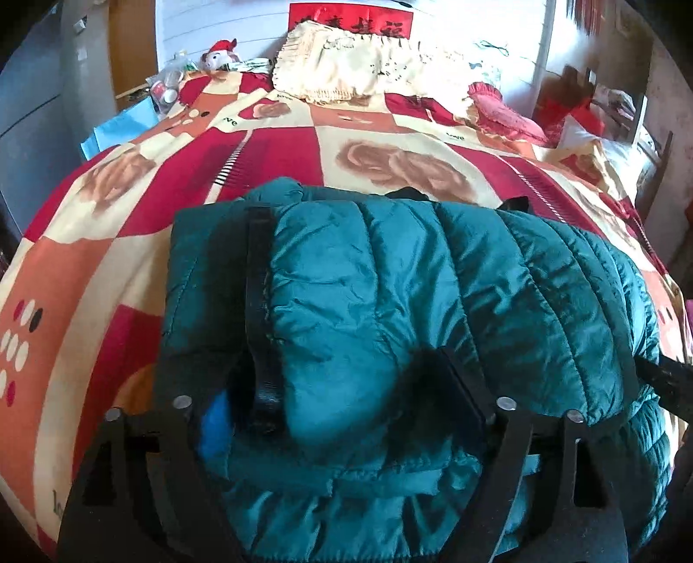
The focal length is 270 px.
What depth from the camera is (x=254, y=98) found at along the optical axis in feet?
1.925

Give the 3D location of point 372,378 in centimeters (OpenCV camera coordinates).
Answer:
(1.1, 3.5, 9.3)

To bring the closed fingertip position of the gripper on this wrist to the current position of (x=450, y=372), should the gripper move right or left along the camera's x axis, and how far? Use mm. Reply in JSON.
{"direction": "right", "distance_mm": 40}

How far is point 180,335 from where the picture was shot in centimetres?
11.2

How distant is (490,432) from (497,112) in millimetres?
1024

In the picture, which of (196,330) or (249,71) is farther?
(249,71)

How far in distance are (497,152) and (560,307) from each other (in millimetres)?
545

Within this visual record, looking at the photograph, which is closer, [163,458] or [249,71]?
[163,458]

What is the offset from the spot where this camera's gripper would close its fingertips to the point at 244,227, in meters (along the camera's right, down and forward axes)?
(-0.056, -0.067, 0.012)

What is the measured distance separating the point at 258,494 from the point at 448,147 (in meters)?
0.540

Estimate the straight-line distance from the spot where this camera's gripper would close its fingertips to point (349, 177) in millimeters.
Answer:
247

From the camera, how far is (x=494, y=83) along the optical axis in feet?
2.470

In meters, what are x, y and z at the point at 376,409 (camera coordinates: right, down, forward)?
(0.012, 0.046, 0.090)

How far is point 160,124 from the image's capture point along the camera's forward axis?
51.5cm

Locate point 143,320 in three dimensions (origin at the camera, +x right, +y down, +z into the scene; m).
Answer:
(-0.154, 0.028, 0.163)

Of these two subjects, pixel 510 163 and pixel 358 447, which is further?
pixel 510 163

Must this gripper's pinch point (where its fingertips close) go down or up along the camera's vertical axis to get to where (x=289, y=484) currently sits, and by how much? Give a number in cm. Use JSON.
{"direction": "down", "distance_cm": 4.7}

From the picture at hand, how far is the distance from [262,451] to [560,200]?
0.553 meters

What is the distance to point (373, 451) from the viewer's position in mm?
84

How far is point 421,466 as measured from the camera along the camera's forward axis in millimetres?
83

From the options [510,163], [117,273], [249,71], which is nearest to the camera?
[117,273]

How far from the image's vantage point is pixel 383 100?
2.301 feet

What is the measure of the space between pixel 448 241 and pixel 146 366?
8.20 inches

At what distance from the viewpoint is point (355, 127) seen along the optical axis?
1.516 ft

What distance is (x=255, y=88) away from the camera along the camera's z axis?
63.1 centimetres

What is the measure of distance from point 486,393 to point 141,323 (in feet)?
0.722

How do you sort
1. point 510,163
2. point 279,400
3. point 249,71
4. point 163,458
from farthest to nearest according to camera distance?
1. point 249,71
2. point 510,163
3. point 279,400
4. point 163,458
